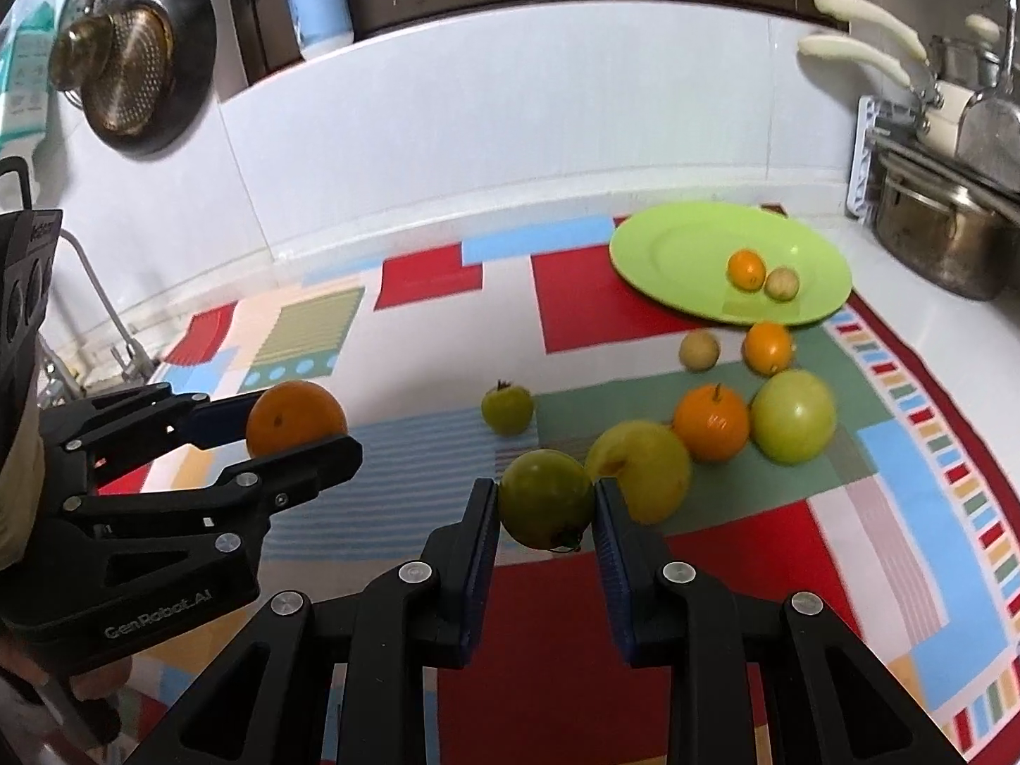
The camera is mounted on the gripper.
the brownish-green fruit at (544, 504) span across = 25 millimetres
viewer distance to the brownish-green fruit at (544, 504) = 105 millimetres
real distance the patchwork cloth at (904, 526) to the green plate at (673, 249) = 304 millimetres
